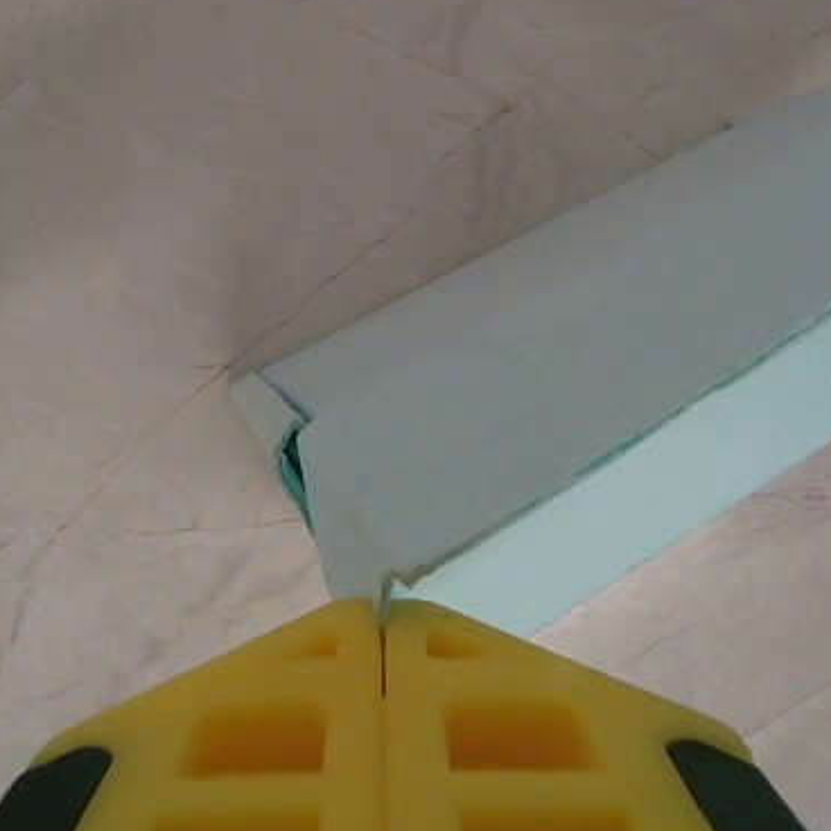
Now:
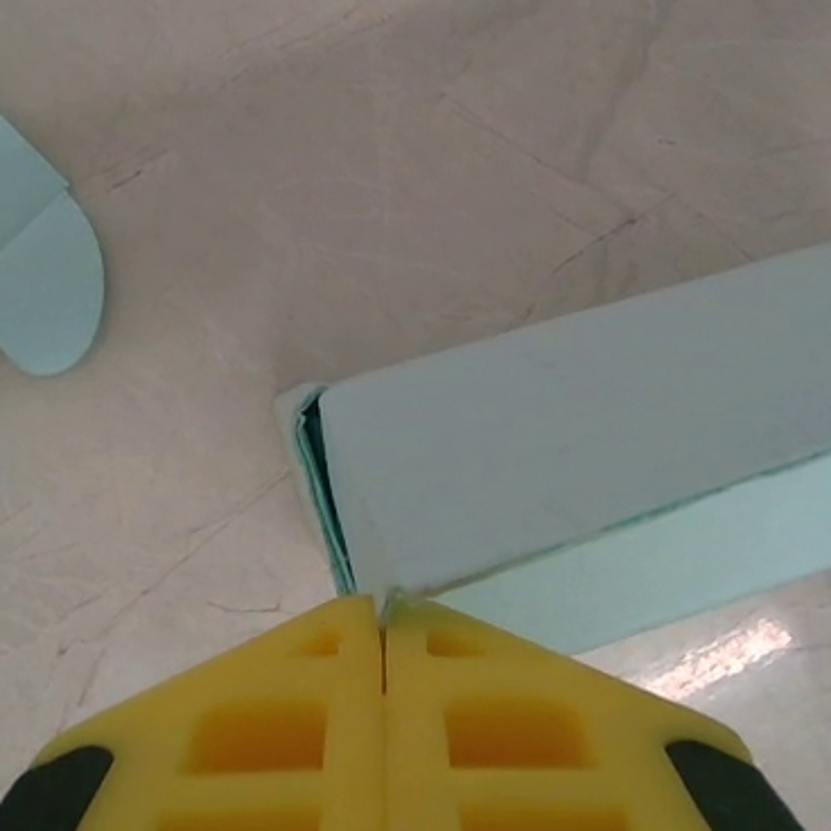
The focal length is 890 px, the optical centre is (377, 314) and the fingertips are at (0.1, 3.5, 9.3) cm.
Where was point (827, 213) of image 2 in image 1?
[698, 83]
